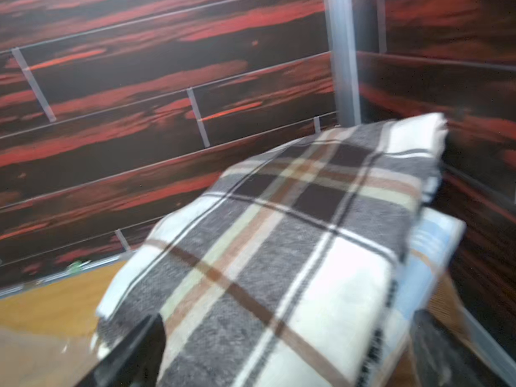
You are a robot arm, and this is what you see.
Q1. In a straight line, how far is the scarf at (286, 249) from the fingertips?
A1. About 5.3 inches.

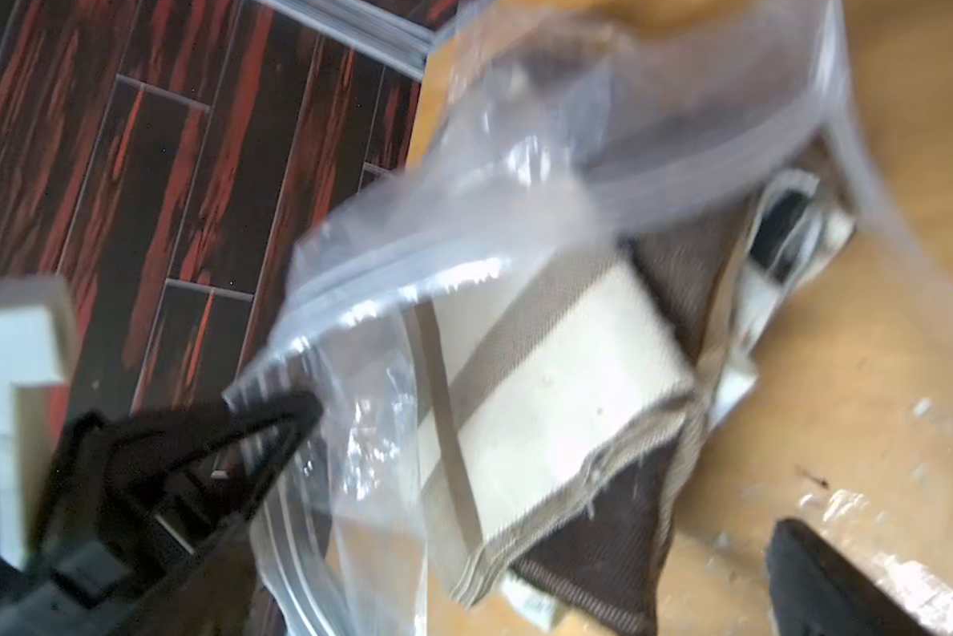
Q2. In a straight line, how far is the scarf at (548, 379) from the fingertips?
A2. About 6.9 inches.

